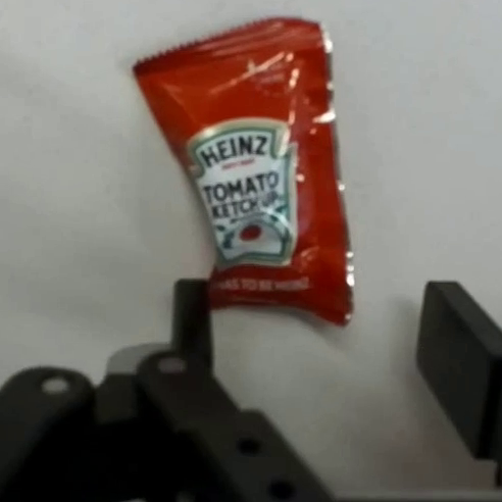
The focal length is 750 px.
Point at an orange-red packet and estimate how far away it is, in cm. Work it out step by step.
Location: (237, 88)
Edge pixels: (223, 32), (316, 314)
Size in pixels = sqrt((316 - 223)**2 + (314 - 32)**2) = 297 px
True size ~ 6.9 cm
Depth = focal length * true size / size in pixels = 750 * 6.9 / 297 = 17.4 cm
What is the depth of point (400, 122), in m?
0.168
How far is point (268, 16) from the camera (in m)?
0.158
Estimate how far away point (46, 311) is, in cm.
18.7
